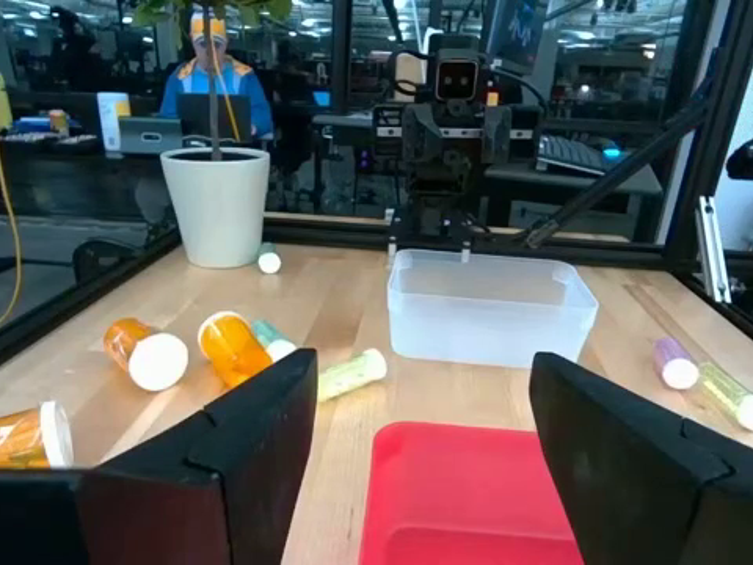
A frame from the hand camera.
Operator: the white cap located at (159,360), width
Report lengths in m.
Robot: 0.043
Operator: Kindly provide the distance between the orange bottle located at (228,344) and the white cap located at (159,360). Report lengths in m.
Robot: 0.054
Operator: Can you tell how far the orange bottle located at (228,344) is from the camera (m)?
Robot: 0.417
